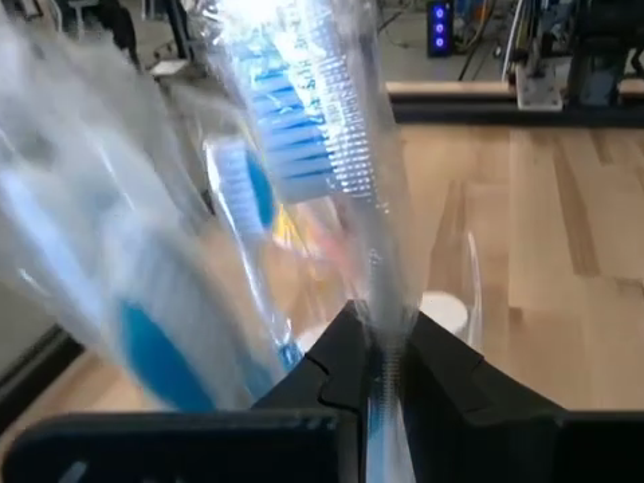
Point (349, 349) sits 8 centimeters from the camera.
In the real scene, point (451, 364) and point (266, 431) are separated by 5 centimeters, point to point.
From the lens, point (568, 156) is about 48 centimeters away.
